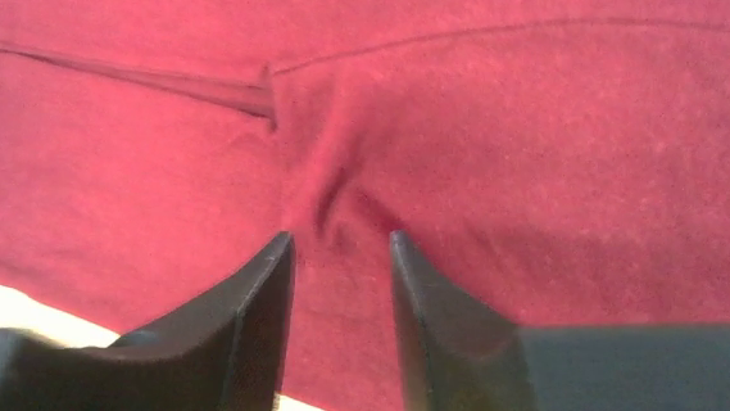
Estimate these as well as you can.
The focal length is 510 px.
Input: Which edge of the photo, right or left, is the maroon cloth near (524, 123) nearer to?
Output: right
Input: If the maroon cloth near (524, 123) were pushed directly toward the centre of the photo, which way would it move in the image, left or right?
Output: left
